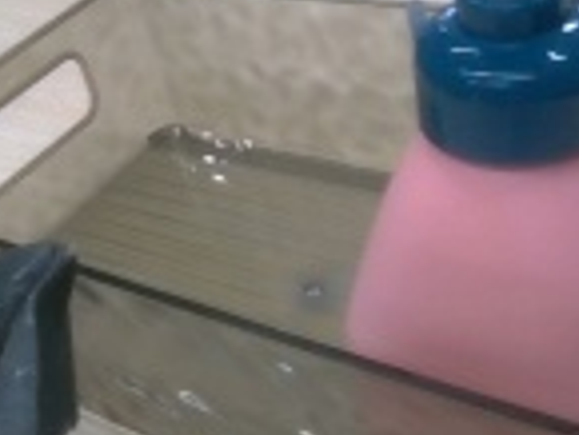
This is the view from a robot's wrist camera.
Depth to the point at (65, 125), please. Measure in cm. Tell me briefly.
Around 44.1 cm.

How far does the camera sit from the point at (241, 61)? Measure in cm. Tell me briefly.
Roughly 36.6 cm.

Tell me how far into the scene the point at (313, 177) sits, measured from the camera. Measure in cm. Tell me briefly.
It's 36.4 cm away.

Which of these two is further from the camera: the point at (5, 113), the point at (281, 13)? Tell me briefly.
Farther: the point at (5, 113)

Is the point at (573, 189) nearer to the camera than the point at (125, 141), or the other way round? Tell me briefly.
The point at (573, 189) is nearer the lens.

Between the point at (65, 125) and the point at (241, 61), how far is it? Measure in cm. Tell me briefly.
Close to 12.1 cm.

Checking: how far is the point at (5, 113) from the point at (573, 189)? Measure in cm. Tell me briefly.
approx 36.9 cm

